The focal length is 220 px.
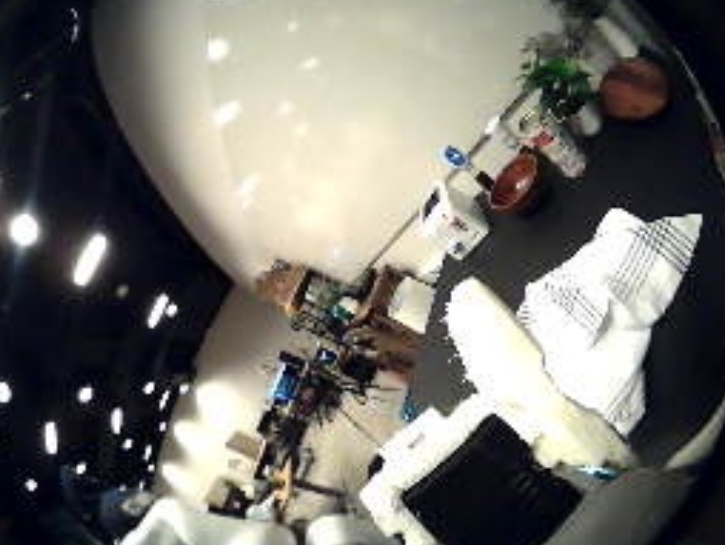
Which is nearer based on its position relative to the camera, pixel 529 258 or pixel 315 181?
pixel 529 258

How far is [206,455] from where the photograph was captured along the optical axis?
11.790 ft

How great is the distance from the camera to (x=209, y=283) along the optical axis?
483.8 cm

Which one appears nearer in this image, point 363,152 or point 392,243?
point 363,152

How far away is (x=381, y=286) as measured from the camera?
62.04 inches

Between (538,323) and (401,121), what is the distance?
0.830 m

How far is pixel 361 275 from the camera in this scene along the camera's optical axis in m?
2.032

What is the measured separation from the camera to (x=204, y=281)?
455.9 centimetres

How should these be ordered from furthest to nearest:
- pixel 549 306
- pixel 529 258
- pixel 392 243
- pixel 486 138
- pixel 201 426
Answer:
pixel 201 426 → pixel 392 243 → pixel 486 138 → pixel 529 258 → pixel 549 306

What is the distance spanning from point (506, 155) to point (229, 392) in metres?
6.735

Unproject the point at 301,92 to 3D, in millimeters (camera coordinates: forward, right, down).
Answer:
(758, -261, -794)

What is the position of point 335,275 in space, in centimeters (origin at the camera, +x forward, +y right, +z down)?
(233.3, -29.2, 3.0)

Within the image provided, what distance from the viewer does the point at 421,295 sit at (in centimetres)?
132.2

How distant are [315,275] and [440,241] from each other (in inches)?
79.54

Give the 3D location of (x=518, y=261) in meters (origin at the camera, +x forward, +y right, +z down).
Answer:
(0.486, 0.400, -0.032)

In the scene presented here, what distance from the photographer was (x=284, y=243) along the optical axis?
2.207m

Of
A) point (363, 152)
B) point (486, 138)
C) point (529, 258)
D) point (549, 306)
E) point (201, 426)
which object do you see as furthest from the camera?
point (201, 426)

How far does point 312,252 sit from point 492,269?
176.6 centimetres

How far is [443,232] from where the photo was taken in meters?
0.694

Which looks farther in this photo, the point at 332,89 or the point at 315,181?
the point at 315,181

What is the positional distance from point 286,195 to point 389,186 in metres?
0.797

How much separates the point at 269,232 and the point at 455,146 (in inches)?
74.24

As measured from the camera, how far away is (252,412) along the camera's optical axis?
4.561m
